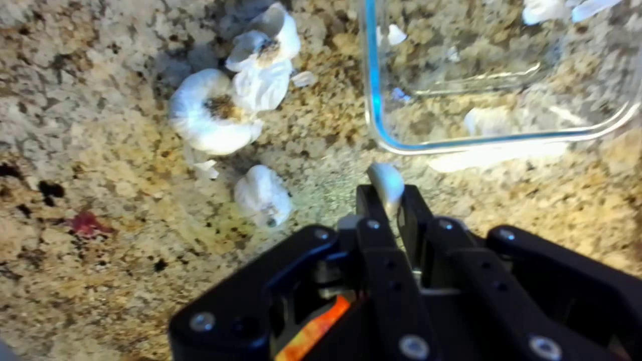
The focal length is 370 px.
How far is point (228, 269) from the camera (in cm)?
37.2
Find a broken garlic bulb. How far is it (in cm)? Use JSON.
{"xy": [212, 132], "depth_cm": 25.6}
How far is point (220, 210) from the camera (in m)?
0.339
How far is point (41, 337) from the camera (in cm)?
42.7
